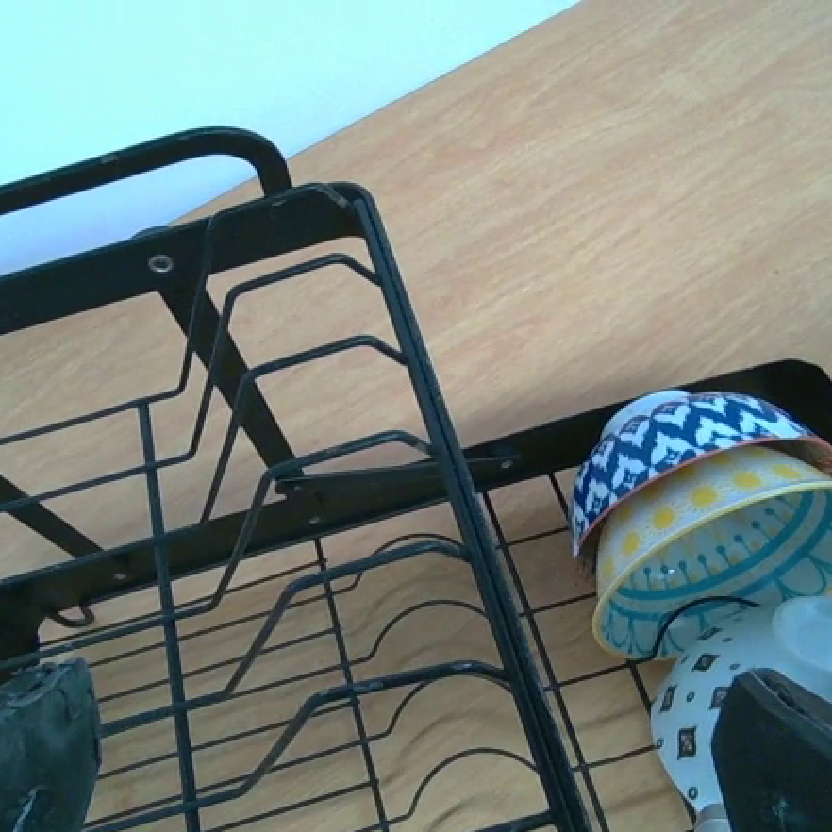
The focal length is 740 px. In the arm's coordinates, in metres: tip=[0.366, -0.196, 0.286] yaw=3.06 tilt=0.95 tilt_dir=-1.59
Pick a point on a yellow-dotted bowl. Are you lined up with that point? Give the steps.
Yellow-dotted bowl: pixel (749, 523)
Where the gripper would land, going straight down: (454, 808)
Error right in the image ≈ 0.141 m
Error up in the image ≈ 0.121 m
Image right, in the arm's axes = (cos(yaw), sin(yaw)) = (cos(3.06), sin(3.06)) = (-0.997, 0.082)
Image up, in the arm's axes = (-sin(yaw), cos(yaw)) = (-0.082, -0.997)
Move = error right × image right + error up × image up = 0.141 × (-0.997, 0.082) + 0.121 × (-0.082, -0.997) = (-0.150, -0.109) m
New position = tip + move = (0.366, -0.196) + (-0.150, -0.109) = (0.216, -0.305) m
Length of the move = √((-0.150)² + (-0.109)²) = 0.185 m
Lined up (within 0.02 m)? 0.185 ≥ 0.02, so no
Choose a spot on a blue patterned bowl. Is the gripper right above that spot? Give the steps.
Blue patterned bowl: pixel (668, 429)
Where the gripper would land, going straight down: (454, 808)
Error right in the image ≈ 0.089 m
Error up in the image ≈ 0.131 m
Image right, in the arm's axes = (cos(yaw), sin(yaw)) = (cos(3.06), sin(3.06)) = (-0.997, 0.082)
Image up, in the arm's axes = (-sin(yaw), cos(yaw)) = (-0.082, -0.997)
Move = error right × image right + error up × image up = 0.089 × (-0.997, 0.082) + 0.131 × (-0.082, -0.997) = (-0.099, -0.123) m
New position = tip + move = (0.366, -0.196) + (-0.099, -0.123) = (0.267, -0.319) m
Length of the move = √((-0.099)² + (-0.123)²) = 0.158 m
Lined up (within 0.02 m)? 0.158 ≥ 0.02, so no
